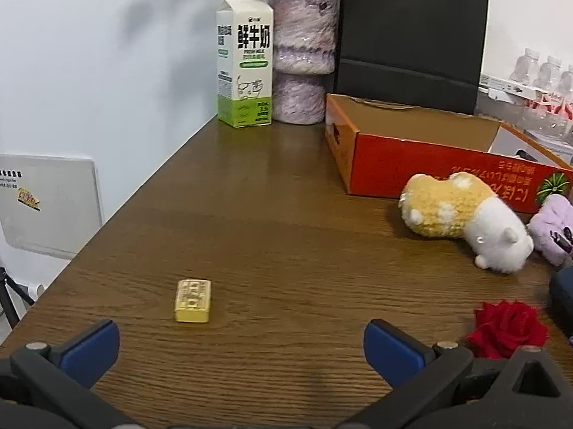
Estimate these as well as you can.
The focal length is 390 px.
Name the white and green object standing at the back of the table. A milk carton
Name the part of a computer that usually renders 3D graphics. The graphics card (GPU)
will need to grip the ridged yellow block at (193, 301), how wide is it
Use millimeters. Format: JSON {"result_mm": 23}
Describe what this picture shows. A robot gripper with blue pads is over a brown wooden table holding a small yellow block, a plush toy, a red rose, a milk carton and a red-orange cardboard box.
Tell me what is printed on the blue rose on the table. The rose is red, not blue, and no print is visible on it.
